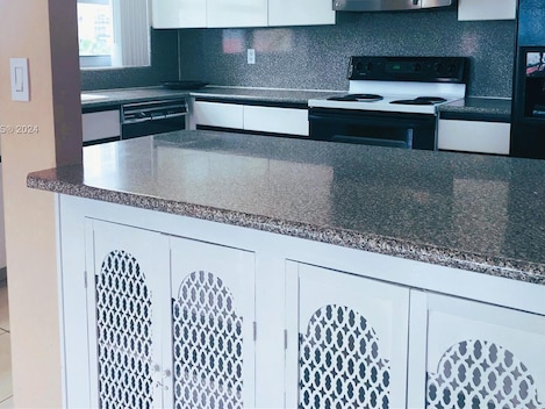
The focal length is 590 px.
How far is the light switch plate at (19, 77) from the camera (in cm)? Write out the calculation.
Opposite edges: (19, 58), (20, 101)
Actual span ≈ 12.8 cm
Span in the image = √((20 - 19)² + (101 - 58)²) = 43 px
Distance from the camera = focal length × actual span / span in the image = 590 × 12.8 / 43 = 175.6 cm
